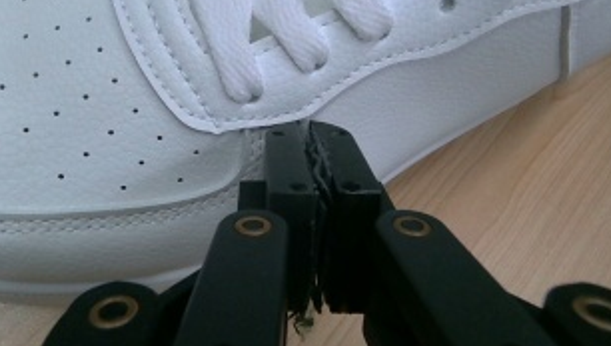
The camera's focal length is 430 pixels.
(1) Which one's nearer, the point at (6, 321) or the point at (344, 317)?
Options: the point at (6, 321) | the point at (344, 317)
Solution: the point at (6, 321)
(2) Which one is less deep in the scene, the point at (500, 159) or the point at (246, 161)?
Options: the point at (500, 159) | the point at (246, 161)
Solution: the point at (246, 161)
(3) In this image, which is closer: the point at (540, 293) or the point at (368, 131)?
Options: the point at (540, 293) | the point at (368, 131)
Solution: the point at (368, 131)
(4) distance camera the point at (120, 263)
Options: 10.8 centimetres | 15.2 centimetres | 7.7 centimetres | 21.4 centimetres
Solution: 10.8 centimetres
